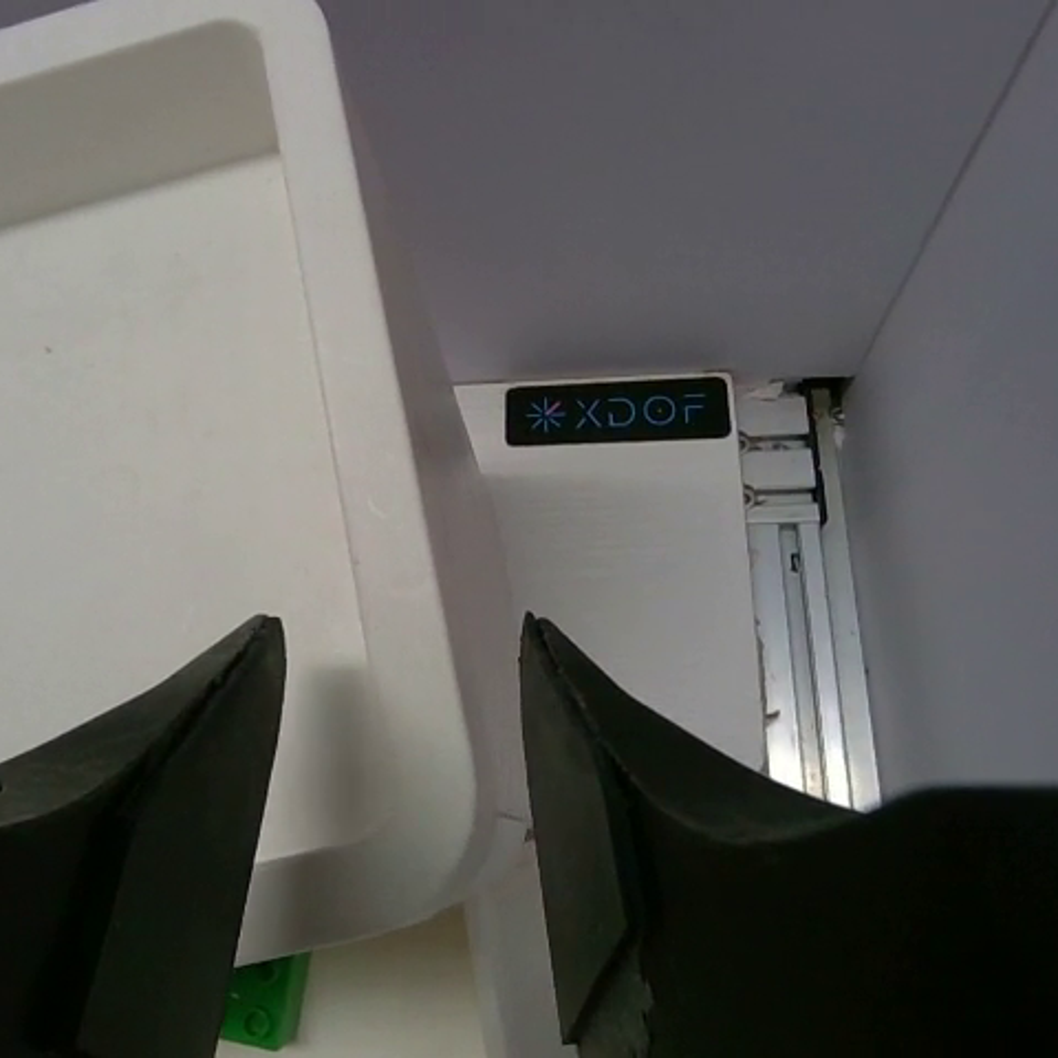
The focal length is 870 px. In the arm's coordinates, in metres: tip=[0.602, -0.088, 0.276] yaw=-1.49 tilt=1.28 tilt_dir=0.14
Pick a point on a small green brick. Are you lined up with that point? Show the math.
Small green brick: pixel (267, 990)
Where the gripper would land if lowered vertically: (400, 638)
Error right in the picture ≈ -0.076 m
Error up in the picture ≈ -0.071 m
Picture right, in the arm's axes = (cos(yaw), sin(yaw)) = (cos(-1.49), sin(-1.49)) = (0.081, -0.997)
Picture up, in the arm's axes = (-sin(yaw), cos(yaw)) = (0.997, 0.081)
Move = error right * picture right + error up * picture up = -0.076 * (0.081, -0.997) + (-0.071) * (0.997, 0.081) = (-0.077, 0.070) m
Target = tip + move = (0.602, -0.088) + (-0.077, 0.070) = (0.525, -0.018) m
Distance to move = sqrt((-0.077)^2 + 0.070^2) = 0.104 m
Lined up (within 0.02 m)? 0.104 >= 0.02, so no
